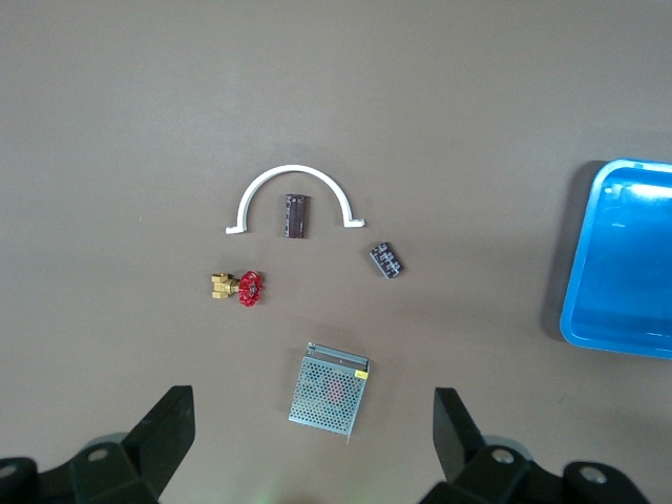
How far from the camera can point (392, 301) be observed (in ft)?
2.02

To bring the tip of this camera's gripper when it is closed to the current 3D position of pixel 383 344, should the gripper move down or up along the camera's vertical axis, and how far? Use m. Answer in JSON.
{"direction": "down", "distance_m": 0.074}

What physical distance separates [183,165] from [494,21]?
475 millimetres

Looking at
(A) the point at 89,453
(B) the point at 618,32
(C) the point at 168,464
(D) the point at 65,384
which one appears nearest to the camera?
(A) the point at 89,453

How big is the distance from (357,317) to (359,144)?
0.842 feet

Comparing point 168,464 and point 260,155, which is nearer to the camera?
point 168,464

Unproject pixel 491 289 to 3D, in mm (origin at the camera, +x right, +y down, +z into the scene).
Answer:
(226, 49, 601)

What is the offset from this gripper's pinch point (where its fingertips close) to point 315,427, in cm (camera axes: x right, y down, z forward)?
(-2.9, 21.7, 49.7)

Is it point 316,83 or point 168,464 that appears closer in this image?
point 168,464

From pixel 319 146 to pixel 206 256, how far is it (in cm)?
23.9

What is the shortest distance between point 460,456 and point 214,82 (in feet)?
1.94

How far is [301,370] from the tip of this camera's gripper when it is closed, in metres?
0.46

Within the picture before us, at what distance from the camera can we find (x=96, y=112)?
0.59 m

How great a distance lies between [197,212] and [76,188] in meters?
0.19

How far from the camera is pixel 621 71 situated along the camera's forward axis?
1.762ft

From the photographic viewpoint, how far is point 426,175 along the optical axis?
57.8 cm

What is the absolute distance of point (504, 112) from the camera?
1.824 feet

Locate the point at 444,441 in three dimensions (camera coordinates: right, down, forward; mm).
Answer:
(35, 62, 135)

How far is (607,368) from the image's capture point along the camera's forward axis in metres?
0.61

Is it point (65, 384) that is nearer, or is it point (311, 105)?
point (311, 105)

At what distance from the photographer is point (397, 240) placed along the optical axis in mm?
598

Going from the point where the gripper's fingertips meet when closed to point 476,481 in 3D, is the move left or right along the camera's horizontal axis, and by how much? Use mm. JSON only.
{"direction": "right", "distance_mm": 42}

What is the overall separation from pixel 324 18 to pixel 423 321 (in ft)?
1.49

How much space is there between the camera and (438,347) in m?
0.62

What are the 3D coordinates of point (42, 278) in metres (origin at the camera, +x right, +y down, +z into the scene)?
(-0.475, 0.036, 0.646)

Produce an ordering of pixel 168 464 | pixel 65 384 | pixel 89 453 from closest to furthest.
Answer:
pixel 89 453 < pixel 168 464 < pixel 65 384

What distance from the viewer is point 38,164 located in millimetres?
613
